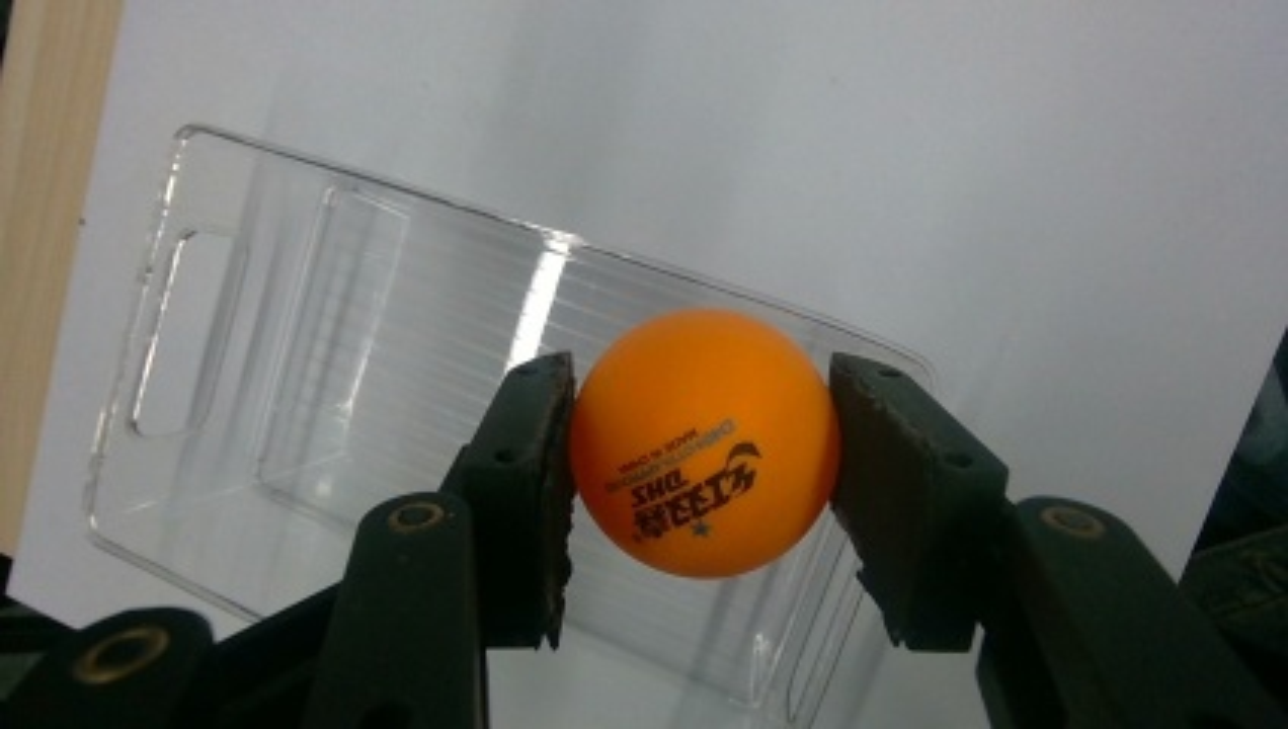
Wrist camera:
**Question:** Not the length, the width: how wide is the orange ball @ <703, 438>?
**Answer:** 3.4cm

